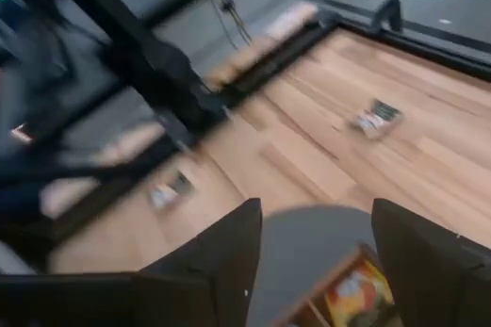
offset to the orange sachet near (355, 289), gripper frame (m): right: 0.053, down: 0.171, forward: 0.141
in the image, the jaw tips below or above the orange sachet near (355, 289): above
